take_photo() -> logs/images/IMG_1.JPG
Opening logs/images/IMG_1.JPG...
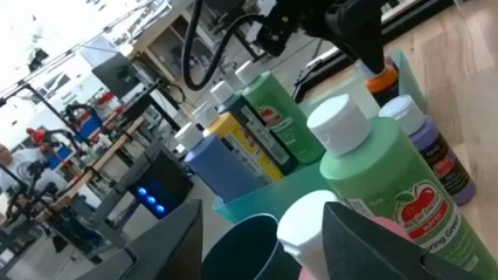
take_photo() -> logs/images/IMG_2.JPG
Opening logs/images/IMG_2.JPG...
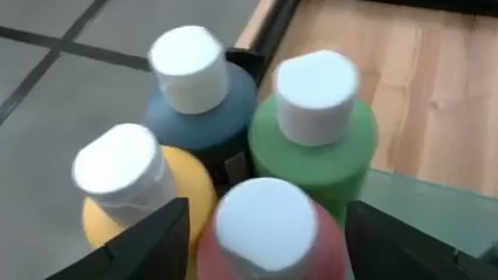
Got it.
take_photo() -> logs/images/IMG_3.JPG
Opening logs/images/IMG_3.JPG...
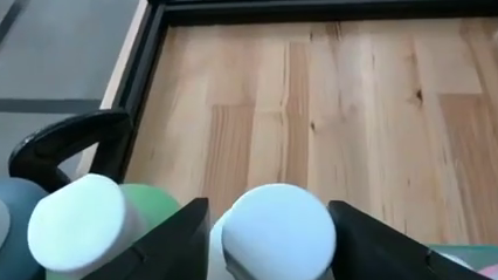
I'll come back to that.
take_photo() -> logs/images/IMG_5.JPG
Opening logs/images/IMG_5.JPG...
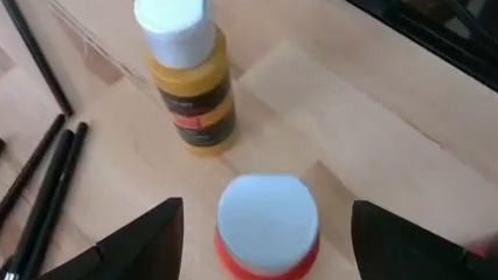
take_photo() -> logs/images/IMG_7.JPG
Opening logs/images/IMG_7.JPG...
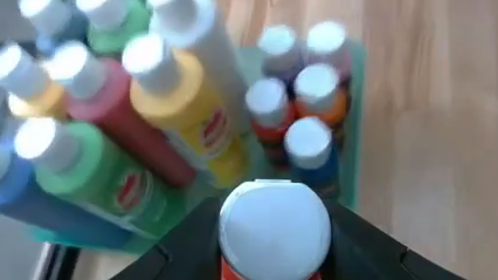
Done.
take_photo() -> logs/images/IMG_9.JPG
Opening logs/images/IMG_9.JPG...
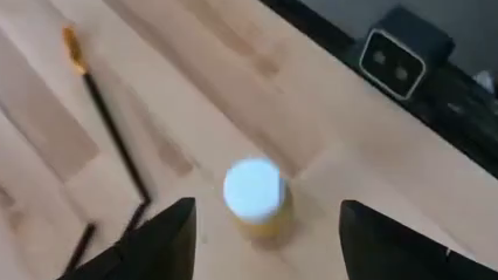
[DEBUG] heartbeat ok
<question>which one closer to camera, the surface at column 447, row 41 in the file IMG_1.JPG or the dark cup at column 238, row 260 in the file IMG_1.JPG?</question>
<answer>dark cup at column 238, row 260 in the file IMG_1.JPG</answer>
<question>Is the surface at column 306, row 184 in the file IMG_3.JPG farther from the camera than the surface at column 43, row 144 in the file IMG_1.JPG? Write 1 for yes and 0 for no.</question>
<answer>0</answer>
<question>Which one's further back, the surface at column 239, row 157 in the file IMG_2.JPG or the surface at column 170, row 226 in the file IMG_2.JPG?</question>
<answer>surface at column 239, row 157 in the file IMG_2.JPG</answer>
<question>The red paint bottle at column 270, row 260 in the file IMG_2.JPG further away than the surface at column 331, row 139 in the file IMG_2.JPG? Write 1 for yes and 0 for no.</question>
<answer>0</answer>
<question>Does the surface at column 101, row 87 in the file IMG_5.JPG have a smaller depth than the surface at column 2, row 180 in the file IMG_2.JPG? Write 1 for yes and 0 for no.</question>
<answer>1</answer>
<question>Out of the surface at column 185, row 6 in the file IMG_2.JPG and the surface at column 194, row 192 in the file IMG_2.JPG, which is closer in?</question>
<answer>surface at column 194, row 192 in the file IMG_2.JPG</answer>
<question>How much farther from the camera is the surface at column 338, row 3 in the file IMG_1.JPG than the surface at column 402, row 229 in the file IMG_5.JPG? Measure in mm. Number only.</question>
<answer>247</answer>
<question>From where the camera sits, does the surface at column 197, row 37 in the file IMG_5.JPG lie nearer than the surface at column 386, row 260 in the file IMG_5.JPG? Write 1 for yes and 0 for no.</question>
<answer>0</answer>
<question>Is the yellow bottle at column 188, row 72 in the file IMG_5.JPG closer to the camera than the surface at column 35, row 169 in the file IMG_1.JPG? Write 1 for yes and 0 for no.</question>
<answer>1</answer>
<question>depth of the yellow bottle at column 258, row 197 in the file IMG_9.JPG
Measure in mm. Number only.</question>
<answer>170</answer>
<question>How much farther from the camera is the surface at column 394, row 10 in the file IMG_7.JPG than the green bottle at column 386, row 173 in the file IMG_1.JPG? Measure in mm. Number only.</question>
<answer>205</answer>
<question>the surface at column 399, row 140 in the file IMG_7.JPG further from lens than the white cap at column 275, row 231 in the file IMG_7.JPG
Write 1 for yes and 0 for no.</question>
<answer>1</answer>
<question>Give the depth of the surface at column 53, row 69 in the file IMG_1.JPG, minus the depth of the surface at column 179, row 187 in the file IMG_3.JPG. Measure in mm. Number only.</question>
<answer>3644</answer>
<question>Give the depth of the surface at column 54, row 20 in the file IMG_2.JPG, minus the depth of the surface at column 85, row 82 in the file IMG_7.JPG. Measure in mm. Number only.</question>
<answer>1564</answer>
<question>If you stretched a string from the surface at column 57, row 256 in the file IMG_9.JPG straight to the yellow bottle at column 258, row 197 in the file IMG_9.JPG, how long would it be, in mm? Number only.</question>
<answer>182</answer>
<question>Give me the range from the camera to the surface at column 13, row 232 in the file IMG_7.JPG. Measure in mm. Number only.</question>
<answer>1400</answer>
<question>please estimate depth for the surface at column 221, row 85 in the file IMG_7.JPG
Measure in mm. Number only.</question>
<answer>289</answer>
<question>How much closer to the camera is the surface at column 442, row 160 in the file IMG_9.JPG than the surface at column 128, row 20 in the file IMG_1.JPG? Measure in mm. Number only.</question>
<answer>4346</answer>
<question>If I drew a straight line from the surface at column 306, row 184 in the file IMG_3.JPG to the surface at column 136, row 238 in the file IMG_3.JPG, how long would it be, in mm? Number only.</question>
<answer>195</answer>
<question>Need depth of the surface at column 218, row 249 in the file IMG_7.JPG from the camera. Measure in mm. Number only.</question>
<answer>91</answer>
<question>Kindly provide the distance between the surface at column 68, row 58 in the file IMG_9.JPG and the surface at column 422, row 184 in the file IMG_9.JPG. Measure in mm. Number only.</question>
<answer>307</answer>
